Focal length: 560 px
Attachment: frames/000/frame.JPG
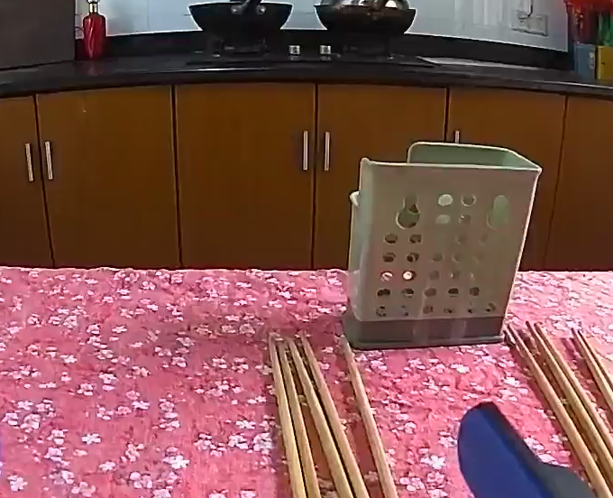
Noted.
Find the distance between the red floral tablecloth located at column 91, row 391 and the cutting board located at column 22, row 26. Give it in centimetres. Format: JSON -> {"estimate_cm": 185.7}
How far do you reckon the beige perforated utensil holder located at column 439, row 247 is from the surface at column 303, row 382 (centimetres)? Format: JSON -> {"estimate_cm": 13.6}
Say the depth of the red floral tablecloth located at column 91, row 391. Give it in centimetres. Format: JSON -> {"estimate_cm": 34.7}
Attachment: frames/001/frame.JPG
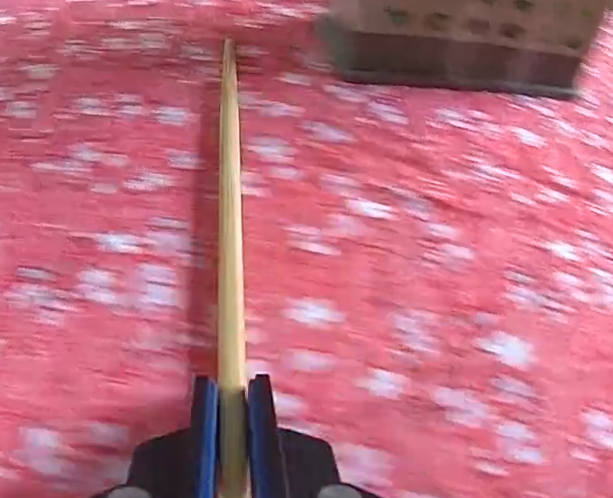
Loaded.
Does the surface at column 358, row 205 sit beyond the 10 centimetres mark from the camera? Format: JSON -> {"estimate": true}
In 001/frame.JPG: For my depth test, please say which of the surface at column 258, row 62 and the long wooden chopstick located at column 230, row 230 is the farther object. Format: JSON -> {"estimate": "surface at column 258, row 62"}
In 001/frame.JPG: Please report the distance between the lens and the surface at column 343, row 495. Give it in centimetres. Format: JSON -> {"estimate_cm": 7.9}
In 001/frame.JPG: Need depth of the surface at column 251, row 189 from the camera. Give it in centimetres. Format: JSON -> {"estimate_cm": 17.8}
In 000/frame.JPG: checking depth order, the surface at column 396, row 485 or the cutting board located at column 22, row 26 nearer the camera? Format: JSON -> {"estimate": "surface at column 396, row 485"}
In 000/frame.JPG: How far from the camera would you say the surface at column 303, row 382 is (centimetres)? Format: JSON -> {"estimate_cm": 37.0}
